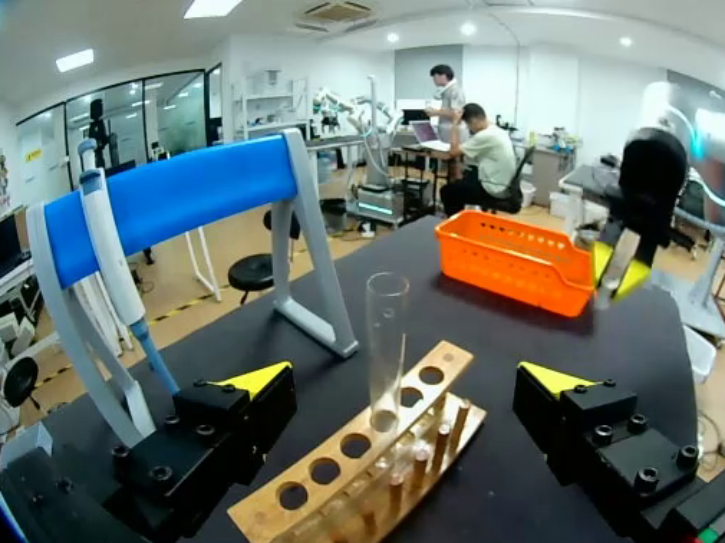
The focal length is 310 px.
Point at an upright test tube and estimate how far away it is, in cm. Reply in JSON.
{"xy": [385, 344], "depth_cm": 15.2}
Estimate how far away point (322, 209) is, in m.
2.66
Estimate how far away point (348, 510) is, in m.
0.17
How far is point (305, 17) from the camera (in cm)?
315.3
